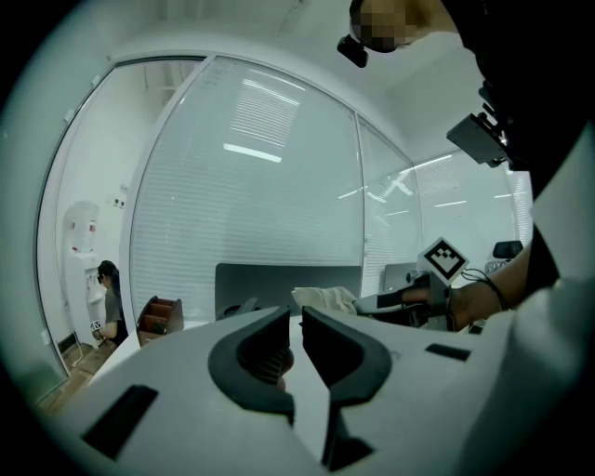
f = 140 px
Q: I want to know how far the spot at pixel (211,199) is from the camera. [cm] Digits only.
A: 52.7
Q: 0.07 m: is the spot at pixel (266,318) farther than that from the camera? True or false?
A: true
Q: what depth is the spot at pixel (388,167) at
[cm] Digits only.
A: 116.5
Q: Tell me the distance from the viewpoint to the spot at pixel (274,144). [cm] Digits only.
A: 65.8
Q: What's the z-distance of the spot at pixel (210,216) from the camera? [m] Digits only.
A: 0.525
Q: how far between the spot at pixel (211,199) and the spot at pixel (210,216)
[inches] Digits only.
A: 2.8
